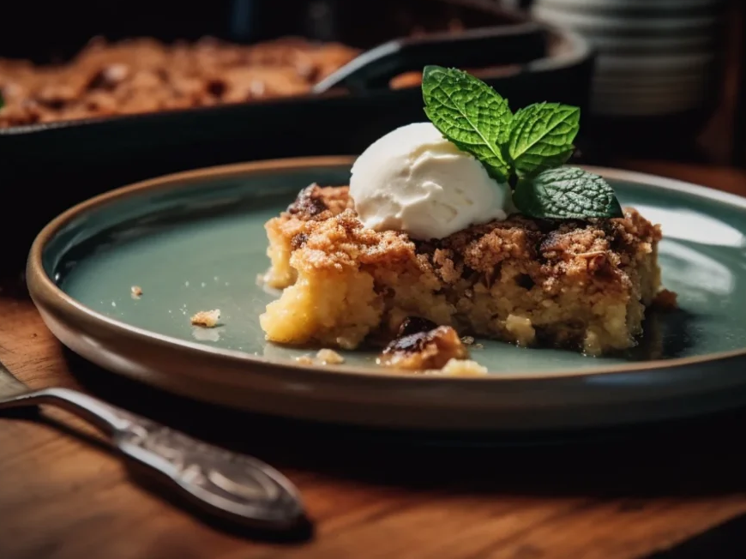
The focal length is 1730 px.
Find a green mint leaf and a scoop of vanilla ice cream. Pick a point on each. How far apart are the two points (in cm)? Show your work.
Green mint leaf: at (469, 116), depth ≈ 48.2 cm
Scoop of vanilla ice cream: at (422, 185), depth ≈ 47.1 cm
Gap across the image ≈ 2.4 cm
Depth gap = 48.2 − 47.1 = 1.1 cm
Distance = √(gap across the image² + depth gap²) = √(2.4² + 1.1²) = 2.6 cm
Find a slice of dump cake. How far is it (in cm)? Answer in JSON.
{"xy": [465, 239], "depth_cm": 47.0}
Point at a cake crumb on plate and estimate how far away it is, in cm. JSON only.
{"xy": [463, 369], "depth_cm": 42.2}
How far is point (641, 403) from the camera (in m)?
0.40
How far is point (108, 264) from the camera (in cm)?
49.2
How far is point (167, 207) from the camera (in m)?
0.53
